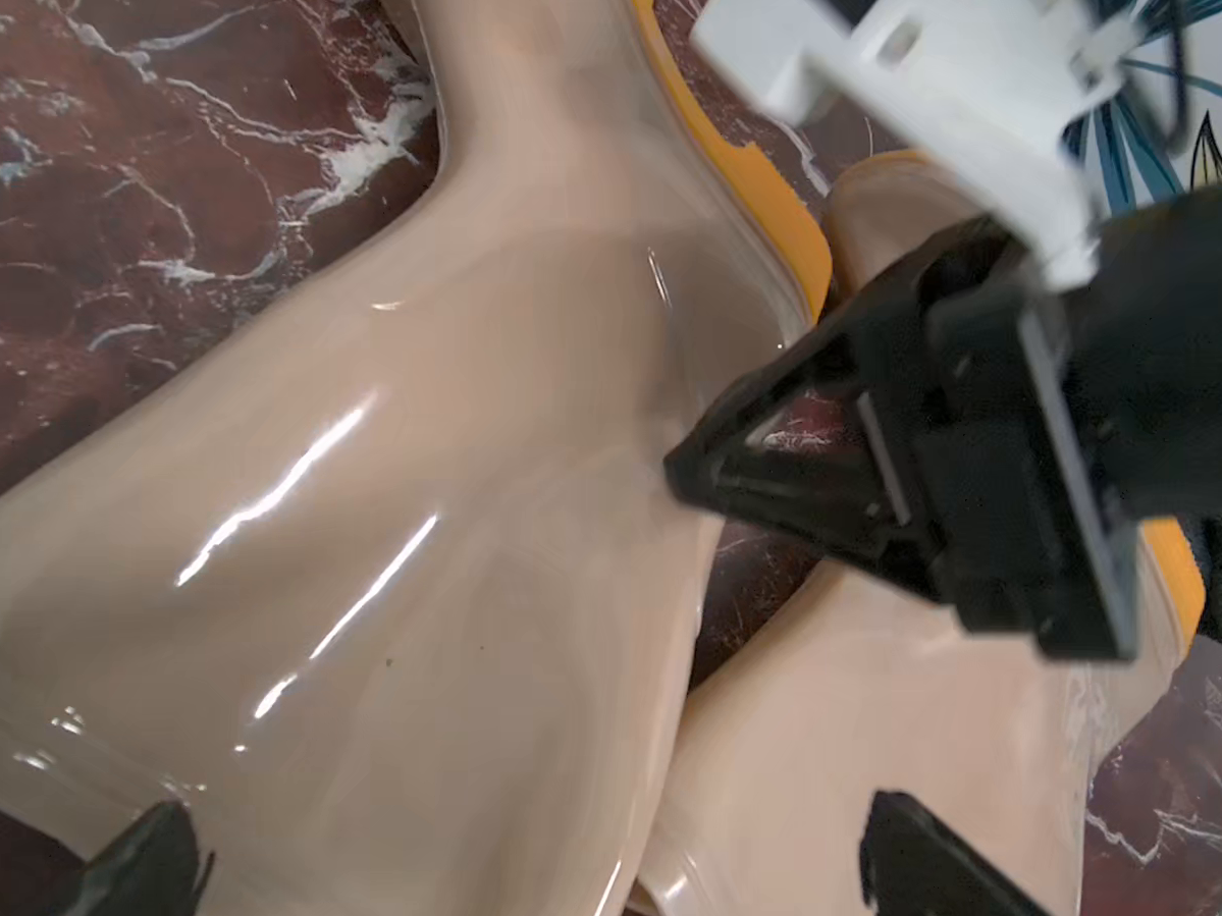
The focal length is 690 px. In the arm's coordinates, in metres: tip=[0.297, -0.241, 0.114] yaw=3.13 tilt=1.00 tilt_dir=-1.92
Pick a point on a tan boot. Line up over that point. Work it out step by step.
Tan boot: pixel (862, 699)
Spot straight below the gripper: (364, 807)
Gap right in the image ≈ 0.153 m
Gap up in the image ≈ 0.027 m
Image right, in the arm's axes = (cos(yaw), sin(yaw)) = (cos(3.13), sin(3.13)) = (-1.000, 0.012)
Image up, in the arm's axes = (-sin(yaw), cos(yaw)) = (-0.012, -1.000)
Move = gap right × image right + gap up × image up = 0.153 × (-1.000, 0.012) + 0.027 × (-0.012, -1.000) = (-0.153, -0.025) m
Goal = tip + move = (0.297, -0.241) + (-0.153, -0.025) = (0.144, -0.266) m
Length of the move = √((-0.153)² + (-0.025)²) = 0.155 m
Lined up already (within 0.02 m)? 0.155 ≥ 0.02, so no
